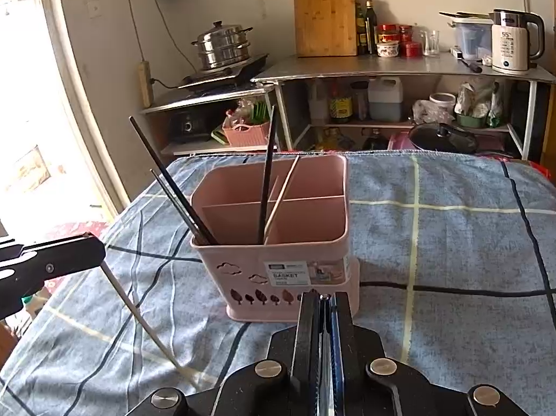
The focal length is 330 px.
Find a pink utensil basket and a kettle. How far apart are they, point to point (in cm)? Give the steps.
Pink utensil basket: pixel (261, 282), depth ≈ 31.2 cm
Kettle: pixel (512, 39), depth ≈ 87.8 cm
Gap in the image plane ≈ 99.1 cm
Depth gap = 87.8 - 31.2 = 56.6 cm
Total distance = sqrt(gap in the image plane^2 + depth gap^2) = sqrt(99.1^2 + 56.6^2) = 114.1 cm
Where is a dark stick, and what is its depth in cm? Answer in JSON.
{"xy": [189, 209], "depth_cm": 29.8}
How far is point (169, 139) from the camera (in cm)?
161.9
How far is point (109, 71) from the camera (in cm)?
118.5
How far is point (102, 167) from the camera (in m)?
1.34
